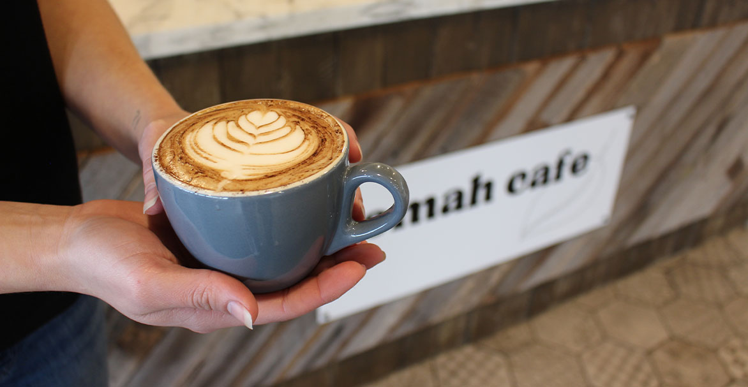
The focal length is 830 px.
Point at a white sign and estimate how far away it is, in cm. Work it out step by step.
Location: (492, 206)
Edges: (317, 312), (629, 132)
Span in the image = sqrt((629 - 317)^2 + (312 - 132)^2) = 360 px
Real span ≈ 41.4 cm
Distance = focal length * real span / span in the image = 830 * 41.4 / 360 = 95.5 cm
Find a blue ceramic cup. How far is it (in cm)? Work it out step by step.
Location: (277, 221)
Edges: (177, 233), (405, 205)
Span in the image = sqrt((405 - 177)^2 + (233 - 205)^2) = 230 px
Real span ≈ 12.3 cm
Distance = focal length * real span / span in the image = 830 * 12.3 / 230 = 44.4 cm
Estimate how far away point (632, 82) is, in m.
0.985
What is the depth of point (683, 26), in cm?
97.6
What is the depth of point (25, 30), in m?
0.498
